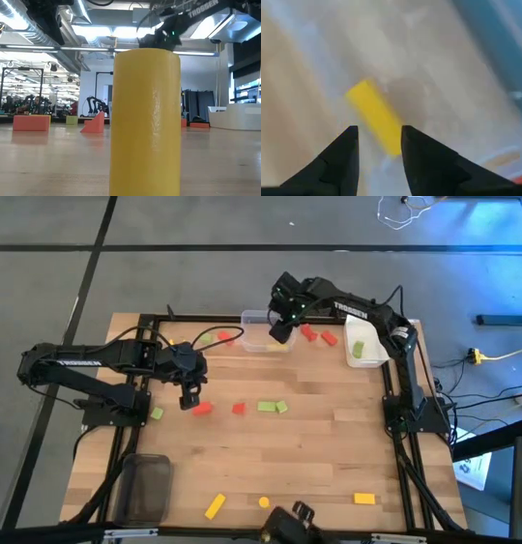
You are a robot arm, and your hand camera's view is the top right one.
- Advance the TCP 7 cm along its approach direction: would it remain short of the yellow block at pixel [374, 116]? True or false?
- true
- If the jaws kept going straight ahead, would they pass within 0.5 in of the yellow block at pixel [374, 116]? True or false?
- false
